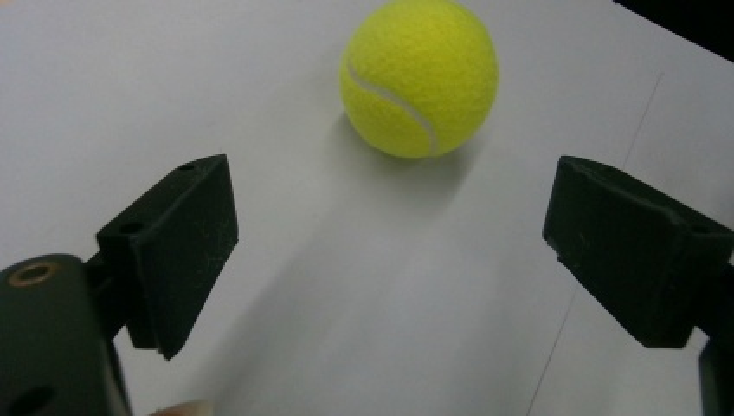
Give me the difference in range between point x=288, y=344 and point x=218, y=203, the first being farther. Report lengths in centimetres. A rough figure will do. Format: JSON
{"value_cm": 4}
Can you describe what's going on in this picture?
A bright yellow-green tennis ball rests on a plain white surface, just beyond the two open dark jaws of a gripper. Soft shadows fall across the surface, a thin line runs along the right side, and part of something black shows in the top right corner.
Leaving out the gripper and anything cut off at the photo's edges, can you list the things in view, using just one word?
Ball
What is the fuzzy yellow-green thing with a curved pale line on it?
It is a tennis ball.
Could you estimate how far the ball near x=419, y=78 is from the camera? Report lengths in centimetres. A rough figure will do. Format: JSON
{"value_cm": 13}
